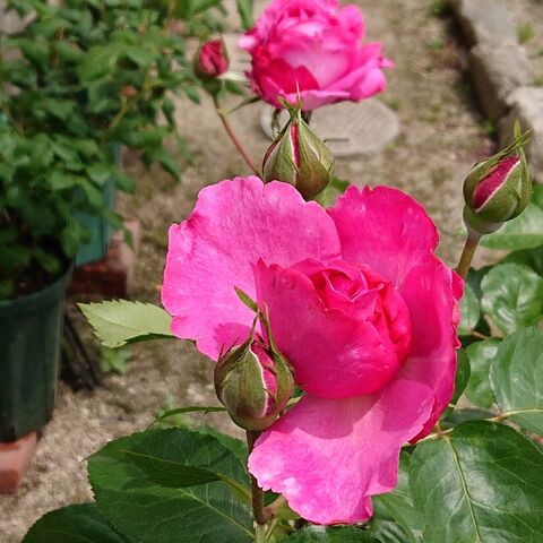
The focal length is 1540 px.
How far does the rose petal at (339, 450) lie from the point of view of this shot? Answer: ~450 mm.
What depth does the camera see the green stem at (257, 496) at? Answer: ~500 mm.
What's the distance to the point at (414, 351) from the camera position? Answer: ~461 mm.
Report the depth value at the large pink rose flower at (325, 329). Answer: ~445 mm.
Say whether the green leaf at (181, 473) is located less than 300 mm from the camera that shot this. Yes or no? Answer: No.
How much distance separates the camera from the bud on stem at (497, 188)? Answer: ~512 mm.
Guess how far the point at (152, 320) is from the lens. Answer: ~527 mm.
